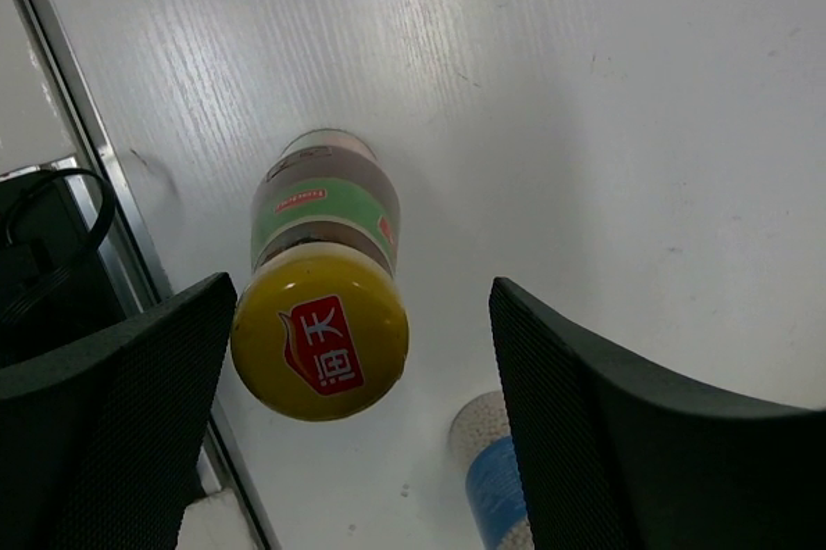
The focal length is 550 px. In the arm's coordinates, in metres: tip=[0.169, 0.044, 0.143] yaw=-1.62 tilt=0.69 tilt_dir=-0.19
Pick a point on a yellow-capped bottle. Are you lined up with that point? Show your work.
Yellow-capped bottle: at (321, 331)
Spot straight below the gripper: (358, 284)
Error right in the image: about -0.009 m
Error up in the image: about 0.008 m, ignoring height (the point only appears below the landing spot because of the viewpoint)
Image right, in the arm's axes = (cos(yaw), sin(yaw)) = (cos(-1.62), sin(-1.62)) = (-0.049, -0.999)
Image up, in the arm's axes = (-sin(yaw), cos(yaw)) = (0.999, -0.049)
Move = error right * image right + error up * image up = -0.009 * (-0.049, -0.999) + 0.008 * (0.999, -0.049) = (0.008, 0.009) m
Target = tip + move = (0.169, 0.044) + (0.008, 0.009) = (0.177, 0.053) m
Length of the move = sqrt(0.008^2 + 0.009^2) = 0.012 m
Lined up (within 0.02 m)? 0.012 < 0.02, so yes
